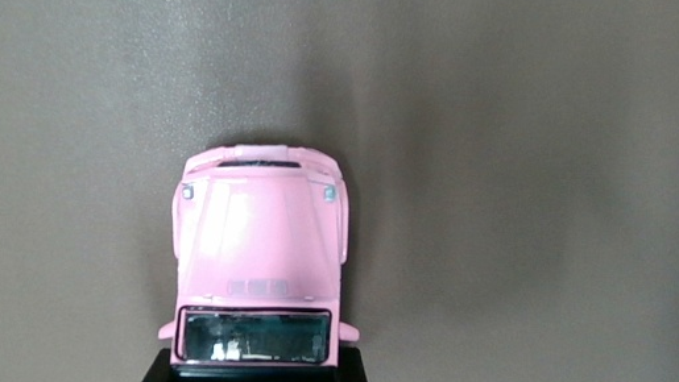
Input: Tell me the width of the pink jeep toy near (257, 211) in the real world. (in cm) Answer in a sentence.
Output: From the image, the width of the pink jeep toy near (257, 211) is estimated at 4.7 cm.
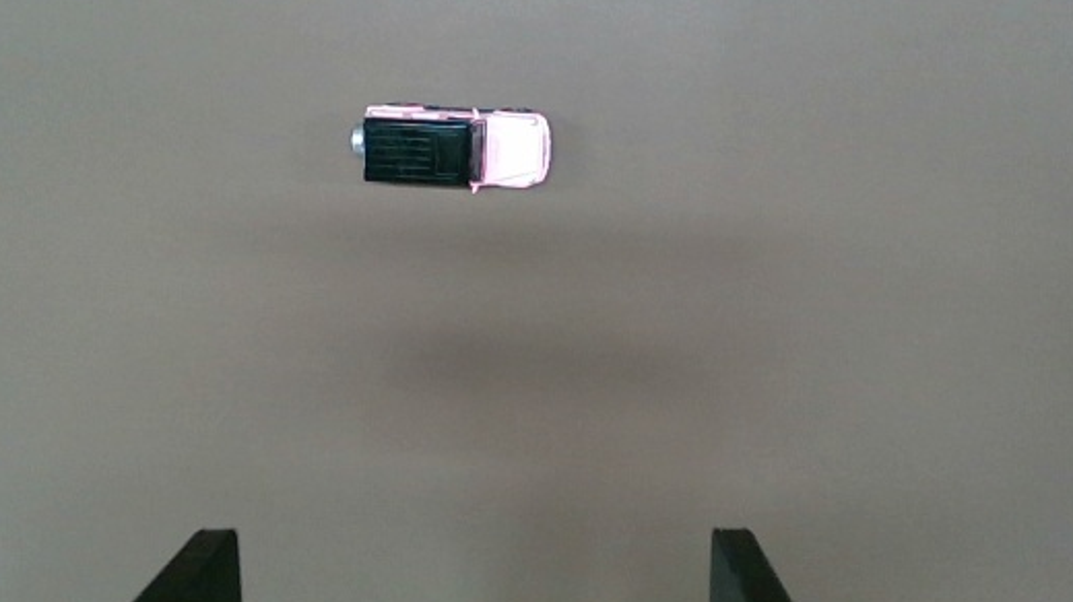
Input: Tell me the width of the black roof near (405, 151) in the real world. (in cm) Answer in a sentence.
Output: From the image, the width of the black roof near (405, 151) is estimated at 3.9 cm.
